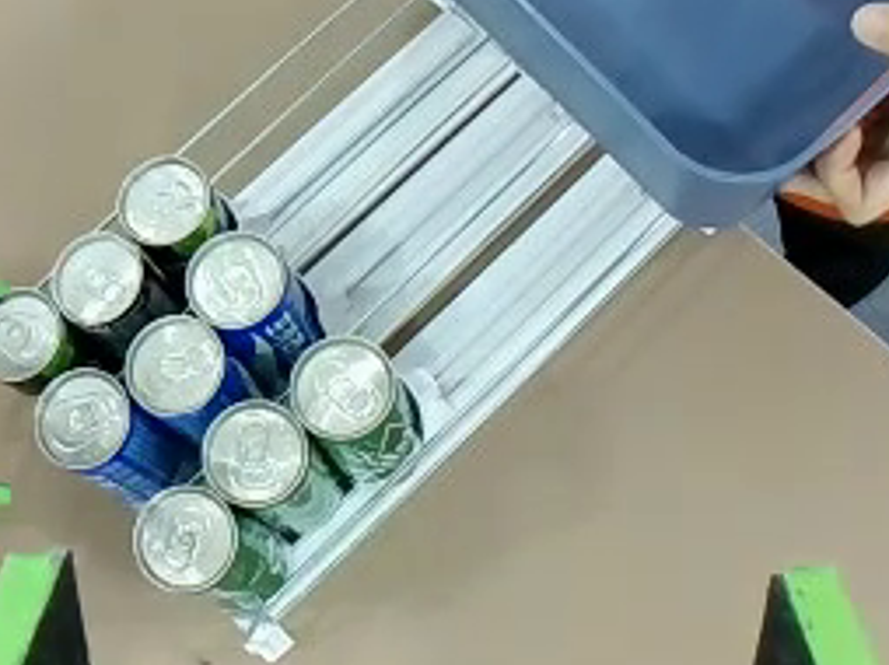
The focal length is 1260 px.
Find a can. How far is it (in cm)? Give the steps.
Pixel: (267, 470)
Endpoints: (227, 500), (310, 441)
Span in the image = sqrt((310 - 227)^2 + (500 - 441)^2) = 102 px
Actual span: about 4.9 cm
Depth = focal length * actual span / span in the image = 1260 * 4.9 / 102 = 60.5 cm
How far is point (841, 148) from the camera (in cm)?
50.9
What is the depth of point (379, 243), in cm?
76.8
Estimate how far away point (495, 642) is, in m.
0.68
